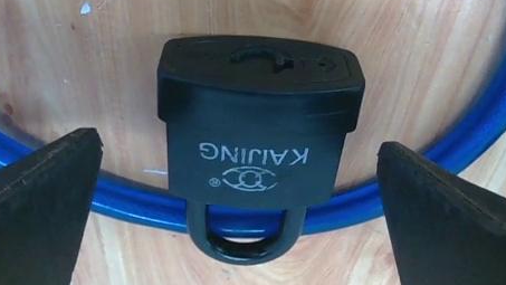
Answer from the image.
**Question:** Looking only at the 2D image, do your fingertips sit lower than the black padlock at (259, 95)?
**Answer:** Yes.

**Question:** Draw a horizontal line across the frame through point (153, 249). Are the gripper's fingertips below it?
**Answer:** No.

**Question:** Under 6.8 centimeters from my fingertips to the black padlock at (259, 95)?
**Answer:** Yes.

